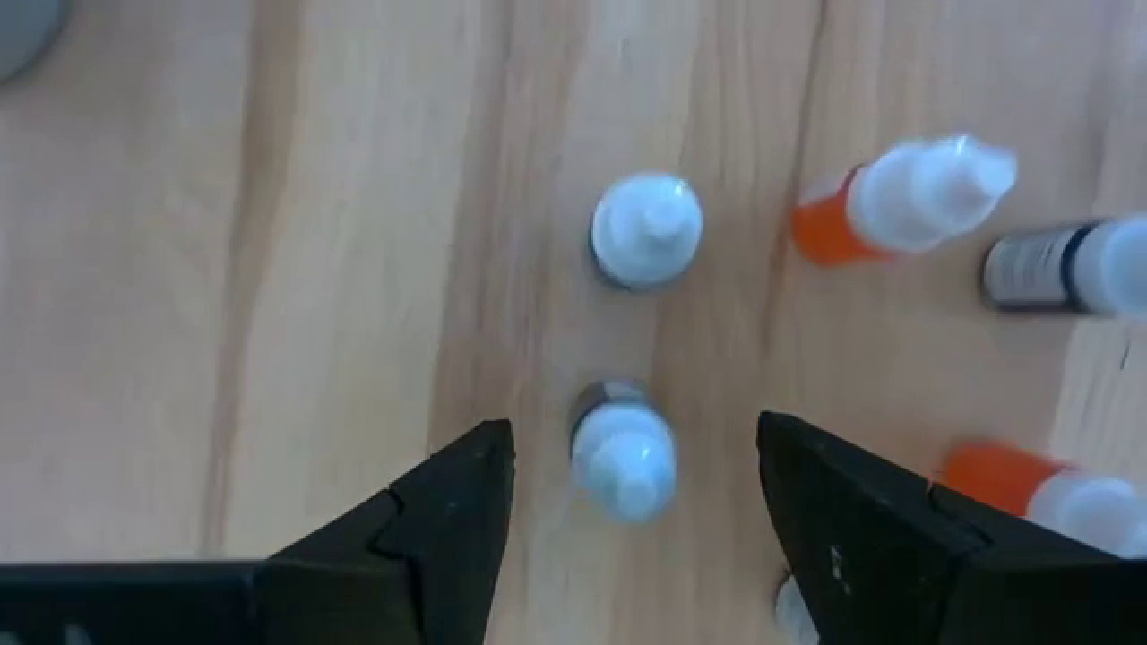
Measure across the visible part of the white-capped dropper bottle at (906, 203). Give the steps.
Actual size ≈ 1.7 cm
Edges: (885, 154), (927, 249)
Apparent size = √((927 − 885)² + (249 − 154)²) = 104 px
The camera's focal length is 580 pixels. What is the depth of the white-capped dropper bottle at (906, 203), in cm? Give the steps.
Distance from the camera = focal length × actual size ÷ apparent size = 580 × 1.7 ÷ 104 = 9.5 cm
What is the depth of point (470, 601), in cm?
8.0
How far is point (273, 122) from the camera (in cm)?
11.8
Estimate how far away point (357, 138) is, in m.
0.119
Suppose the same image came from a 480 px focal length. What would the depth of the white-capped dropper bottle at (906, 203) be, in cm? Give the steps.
Distance from the camera = focal length × actual size ÷ apparent size = 480 × 1.7 ÷ 104 = 7.8 cm
